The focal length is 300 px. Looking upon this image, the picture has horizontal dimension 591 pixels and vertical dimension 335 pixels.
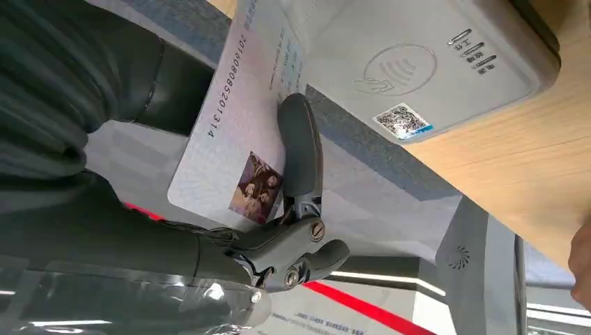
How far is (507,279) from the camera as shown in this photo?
1.11 metres

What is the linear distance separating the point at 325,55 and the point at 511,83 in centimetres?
7.8

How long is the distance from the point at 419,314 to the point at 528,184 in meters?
3.17

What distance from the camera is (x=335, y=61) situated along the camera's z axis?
0.14m

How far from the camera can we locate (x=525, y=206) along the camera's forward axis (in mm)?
251

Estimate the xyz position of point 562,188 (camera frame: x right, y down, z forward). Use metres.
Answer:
(0.193, 0.013, 0.216)

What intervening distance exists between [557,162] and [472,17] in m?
0.15

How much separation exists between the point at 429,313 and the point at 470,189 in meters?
3.25

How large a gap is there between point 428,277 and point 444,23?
3.40 metres

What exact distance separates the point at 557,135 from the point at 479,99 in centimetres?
8.4

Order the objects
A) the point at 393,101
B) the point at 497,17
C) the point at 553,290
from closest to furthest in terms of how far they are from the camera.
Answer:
the point at 497,17 → the point at 393,101 → the point at 553,290

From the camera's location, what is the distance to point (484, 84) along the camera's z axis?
5.00 inches

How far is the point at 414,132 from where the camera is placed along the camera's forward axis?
0.17m

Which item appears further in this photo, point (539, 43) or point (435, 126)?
point (435, 126)

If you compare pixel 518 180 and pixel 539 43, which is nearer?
pixel 539 43

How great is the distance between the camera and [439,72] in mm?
128

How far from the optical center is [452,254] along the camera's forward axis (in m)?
1.17

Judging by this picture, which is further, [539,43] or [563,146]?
[563,146]

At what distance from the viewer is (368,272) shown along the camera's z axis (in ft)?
11.01

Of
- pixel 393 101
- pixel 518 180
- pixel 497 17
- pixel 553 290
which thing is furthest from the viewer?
pixel 553 290

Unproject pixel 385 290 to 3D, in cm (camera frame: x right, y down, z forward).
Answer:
(93.9, 126.7, 314.4)

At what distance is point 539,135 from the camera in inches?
7.08

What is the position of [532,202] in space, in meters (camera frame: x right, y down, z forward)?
(0.191, 0.026, 0.242)
